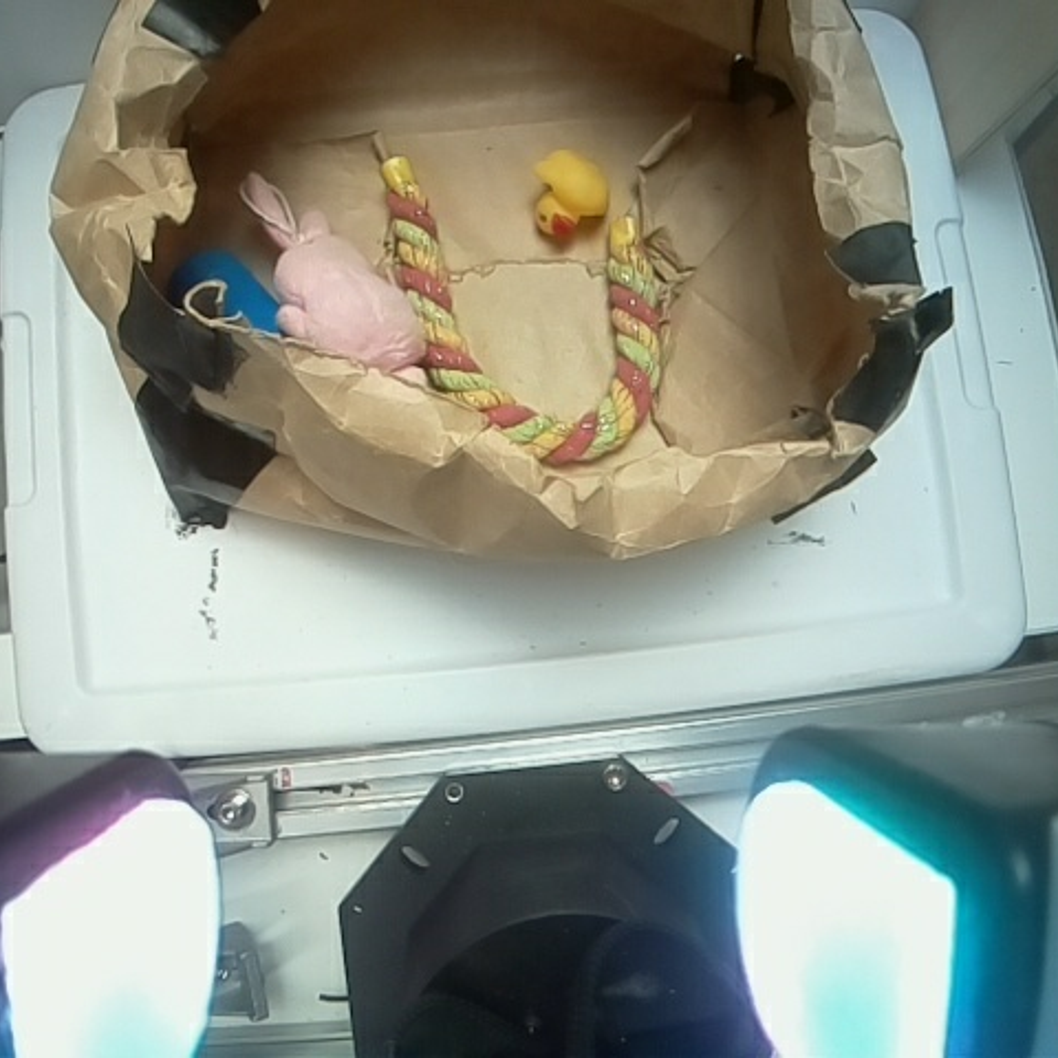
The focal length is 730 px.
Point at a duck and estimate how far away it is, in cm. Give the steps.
Position in the image: (574, 197)
Endpoints: (569, 150), (573, 231)
Apparent size = sqrt((573 - 569)^2 + (231 - 150)^2) = 81 px
True size ≈ 3.3 cm
Distance from the camera = focal length * true size / apparent size = 730 * 3.3 / 81 = 29.7 cm
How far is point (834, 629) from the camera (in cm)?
29.7
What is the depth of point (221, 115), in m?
0.287
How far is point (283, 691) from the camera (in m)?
0.297
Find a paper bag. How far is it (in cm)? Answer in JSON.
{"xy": [737, 126], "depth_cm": 28.9}
